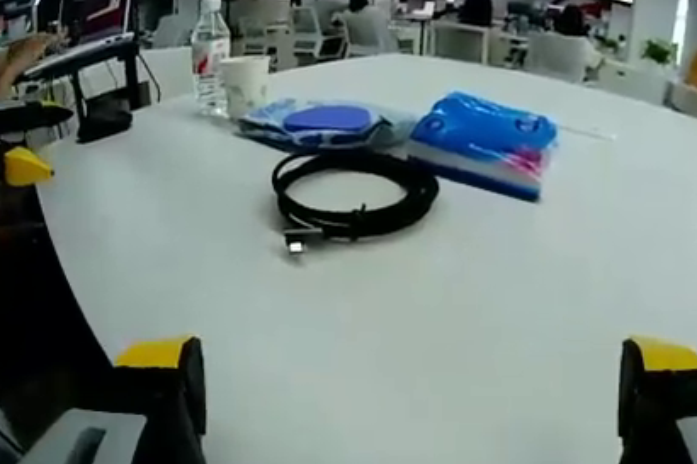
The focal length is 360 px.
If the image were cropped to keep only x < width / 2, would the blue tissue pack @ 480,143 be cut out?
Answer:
Yes.
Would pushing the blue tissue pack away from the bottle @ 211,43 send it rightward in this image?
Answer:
Yes.
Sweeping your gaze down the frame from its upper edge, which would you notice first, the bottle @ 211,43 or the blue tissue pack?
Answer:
The bottle.
